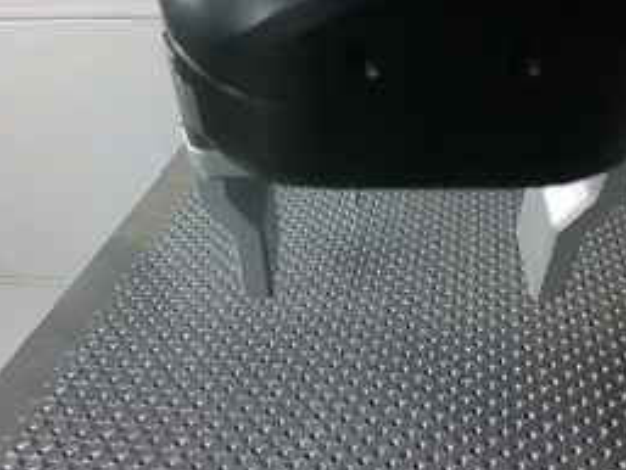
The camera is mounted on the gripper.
Prompt: Which one is closer up, the surface at (32, 152) or the surface at (135, 15)?
A) the surface at (32, 152) B) the surface at (135, 15)
Response: B)

Prompt: Find the distance between the surface at (544, 422) and the camera.
A) 873 millimetres B) 550 millimetres C) 1384 millimetres
Response: B)

Prompt: Depth of the surface at (32, 385) from the viewer?
A) 158 millimetres B) 314 millimetres C) 79 millimetres D) 626 millimetres
Response: D)

Prompt: What's the z-distance of the surface at (144, 400) from the camera?
A) 325 millimetres B) 95 millimetres C) 601 millimetres D) 175 millimetres
Response: C)

Prompt: What's the spatial distance between the surface at (544, 422) and the surface at (32, 152)?
A) 2757 millimetres B) 1493 millimetres
Response: B)

Prompt: What's the range from the camera to the surface at (337, 322)?
A) 1036 millimetres B) 670 millimetres
Response: B)

Prompt: Give me the range from the camera to the surface at (101, 188).
A) 6070 millimetres B) 953 millimetres C) 3275 millimetres D) 1767 millimetres
Response: D)

